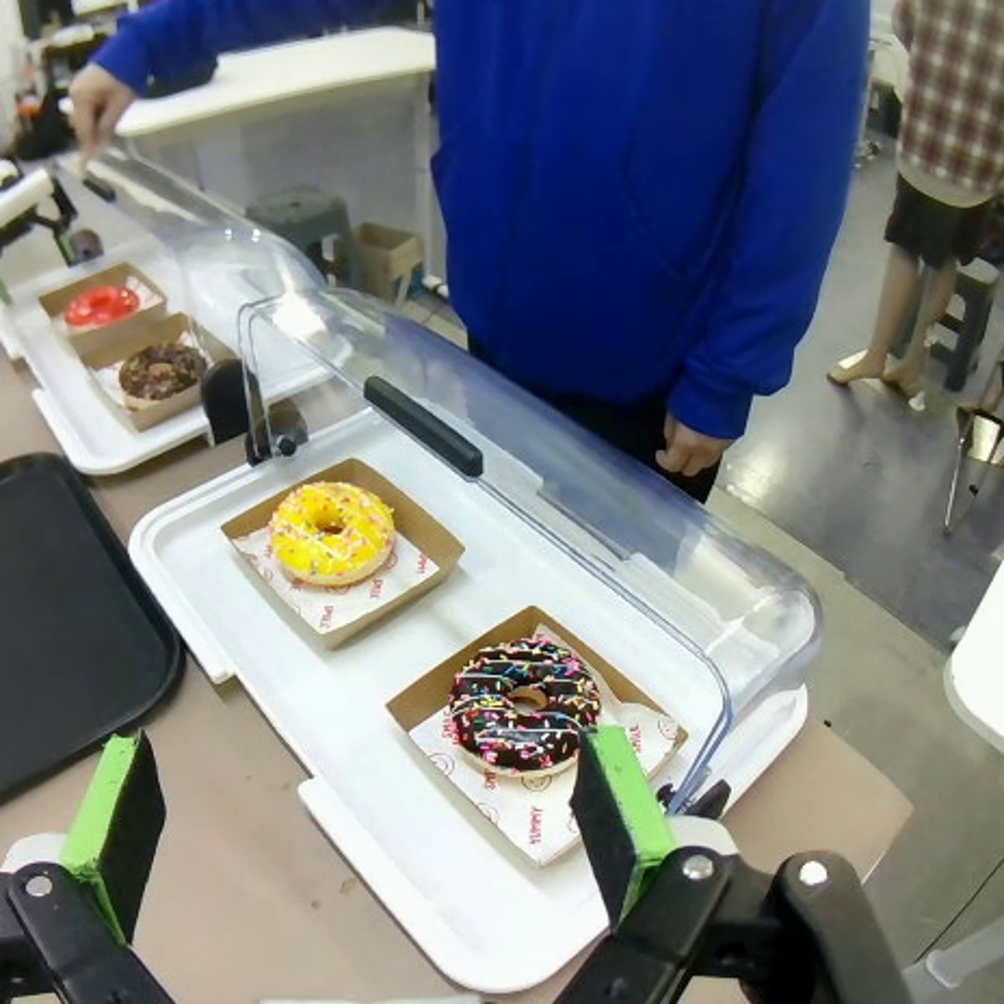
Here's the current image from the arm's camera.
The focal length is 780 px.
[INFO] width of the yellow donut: 9cm
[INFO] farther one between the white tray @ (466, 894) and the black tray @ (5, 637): The black tray
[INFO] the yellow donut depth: 60cm
